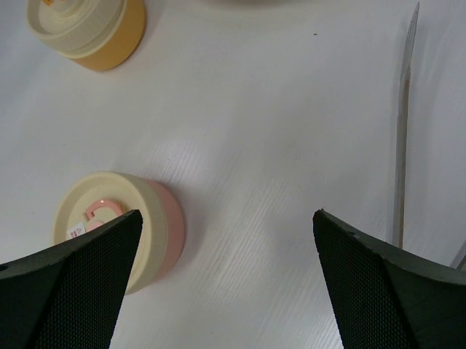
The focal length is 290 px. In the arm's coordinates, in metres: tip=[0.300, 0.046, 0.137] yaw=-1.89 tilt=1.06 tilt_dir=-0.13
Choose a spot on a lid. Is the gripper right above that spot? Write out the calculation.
Lid: at (65, 25)
Where the gripper would land: (269, 218)
Error right in the image ≈ -0.202 m
Error up in the image ≈ 0.202 m
Image right, in the arm's axes = (cos(yaw), sin(yaw)) = (cos(-1.89), sin(-1.89)) = (-0.314, -0.949)
Image up, in the arm's axes = (-sin(yaw), cos(yaw)) = (0.949, -0.314)
Move = error right × image right + error up × image up = -0.202 × (-0.314, -0.949) + 0.202 × (0.949, -0.314) = (0.255, 0.128) m
Goal = tip + move = (0.300, 0.046) + (0.255, 0.128) = (0.555, 0.174) m
Length of the move = √(0.255² + 0.128²) = 0.285 m
Lined up (within 0.02 m)? 0.285 ≥ 0.02, so no
